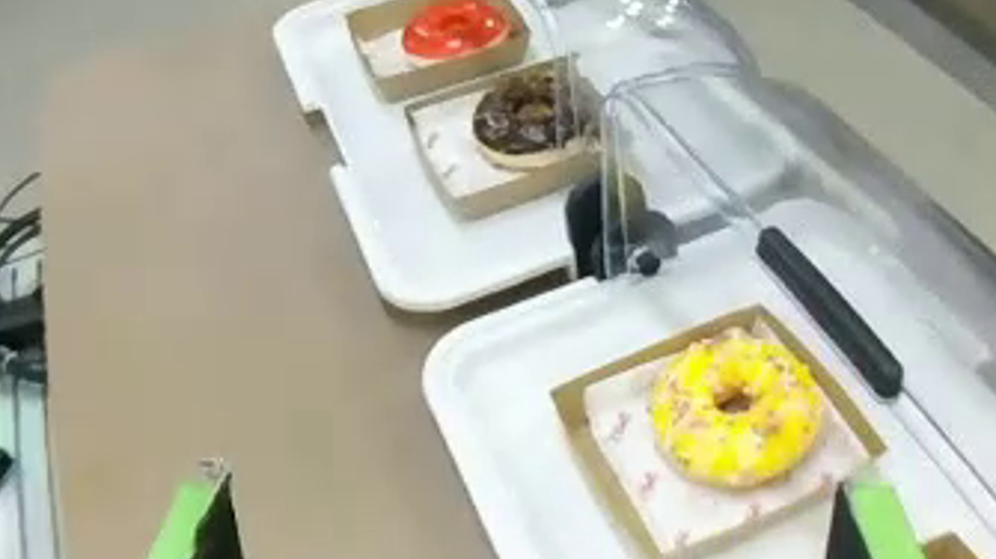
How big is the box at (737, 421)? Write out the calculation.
Physical size ≈ 14.7 cm
Edges: (595, 489), (832, 377)
Apparent size = sqrt((832 - 595)^2 + (489 - 377)^2) = 262 px
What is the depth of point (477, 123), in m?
0.82
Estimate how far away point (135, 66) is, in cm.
104.6
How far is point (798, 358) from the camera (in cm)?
59.3
